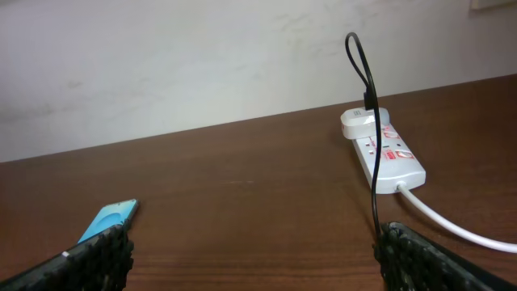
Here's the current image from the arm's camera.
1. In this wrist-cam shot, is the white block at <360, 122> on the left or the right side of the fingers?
Right.
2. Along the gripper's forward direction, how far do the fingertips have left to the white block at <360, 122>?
30.6 centimetres.
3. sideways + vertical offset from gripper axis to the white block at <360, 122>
15.7 centimetres right, 6.3 centimetres down.
